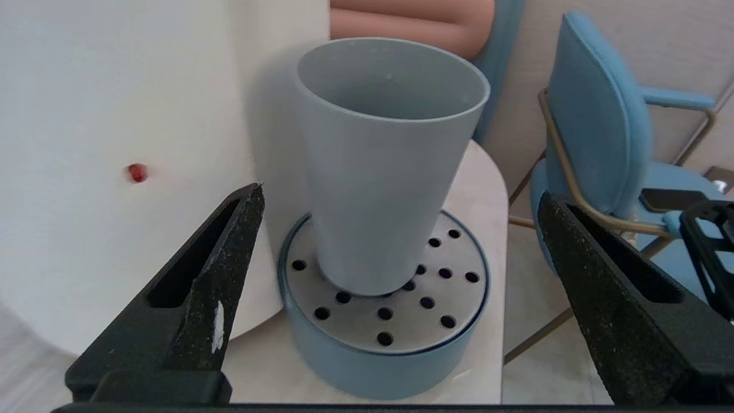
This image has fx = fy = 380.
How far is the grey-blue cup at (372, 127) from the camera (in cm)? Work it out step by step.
Real size ≈ 12.0 cm
Edge pixels: (318, 259), (409, 41)
Size in pixels = √((409 - 318)² + (259 - 41)²) = 236 px
Distance from the camera = focal length · real size / size in pixels = 380 · 12.0 / 236 = 19.3 cm
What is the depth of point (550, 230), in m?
0.117
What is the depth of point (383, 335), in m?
0.193
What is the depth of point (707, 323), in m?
0.074
